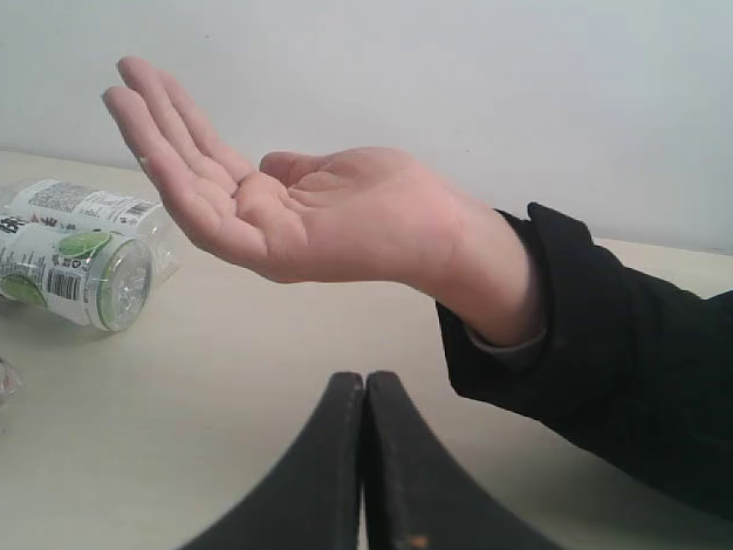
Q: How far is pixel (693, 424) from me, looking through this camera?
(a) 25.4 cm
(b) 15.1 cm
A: (a)
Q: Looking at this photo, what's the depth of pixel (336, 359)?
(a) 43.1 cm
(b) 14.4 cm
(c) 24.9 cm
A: (a)
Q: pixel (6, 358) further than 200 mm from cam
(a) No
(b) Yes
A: (b)
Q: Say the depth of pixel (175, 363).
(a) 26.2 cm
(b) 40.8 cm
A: (b)
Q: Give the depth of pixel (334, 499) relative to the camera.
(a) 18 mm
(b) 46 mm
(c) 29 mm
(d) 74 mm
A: (d)
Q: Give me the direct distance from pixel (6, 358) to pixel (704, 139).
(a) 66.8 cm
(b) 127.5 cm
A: (a)
